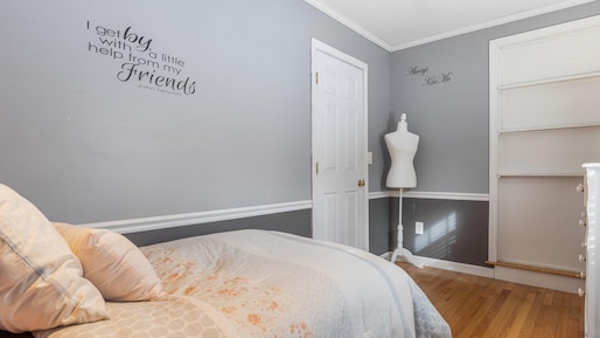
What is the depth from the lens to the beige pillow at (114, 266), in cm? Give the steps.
Edges: (53, 223), (160, 293)
Actual size across the line of sight ≈ 34.0 cm
Size in pixels = √((160 - 53)² + (293 - 223)²) = 128 px
Focal length ≈ 330 px
Depth = focal length × actual size / size in pixels = 330 × 34.0 / 128 = 87.7 cm
